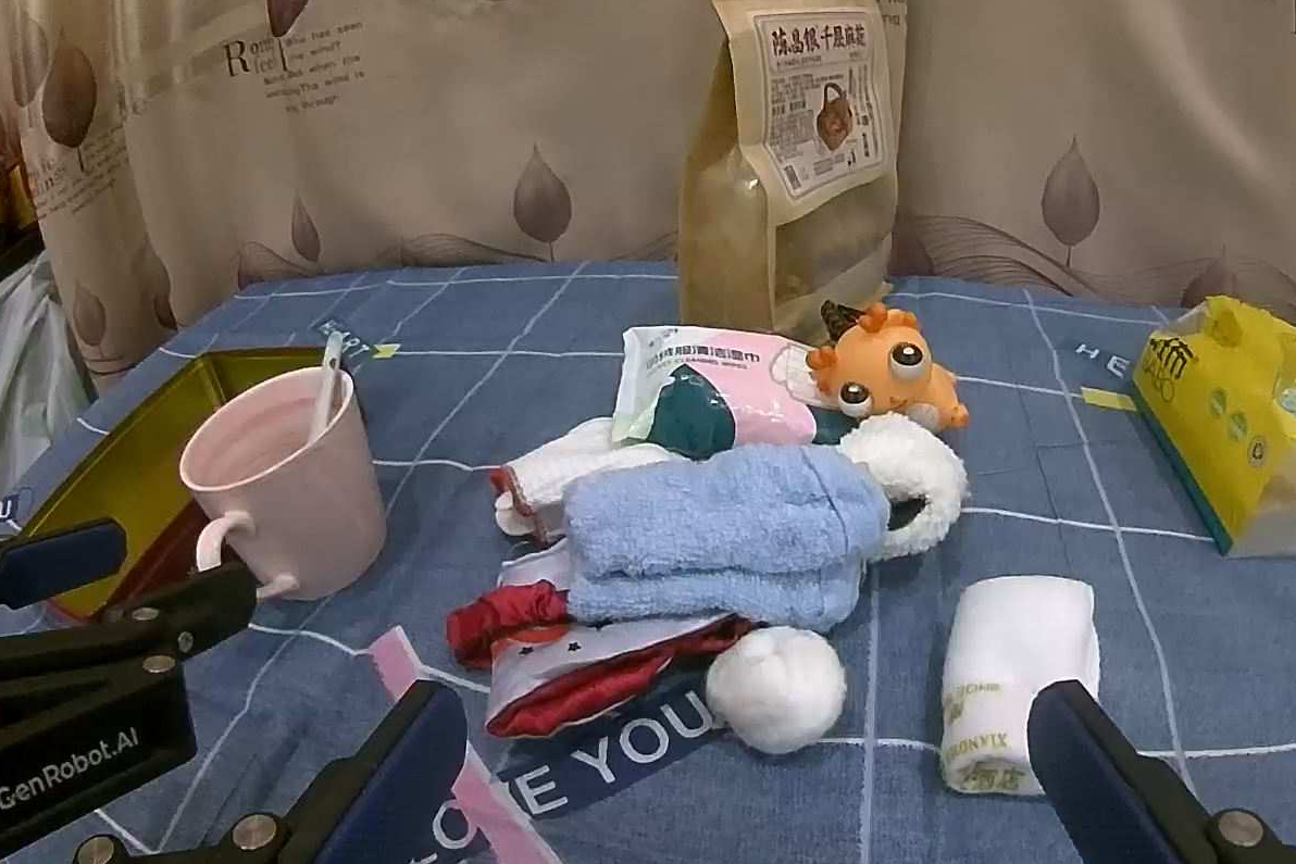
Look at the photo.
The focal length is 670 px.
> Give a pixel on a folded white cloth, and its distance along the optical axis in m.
(1013, 678), 0.204 m
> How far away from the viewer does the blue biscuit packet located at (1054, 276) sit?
blue biscuit packet not visible
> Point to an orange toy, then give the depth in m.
(888, 374), 0.295 m
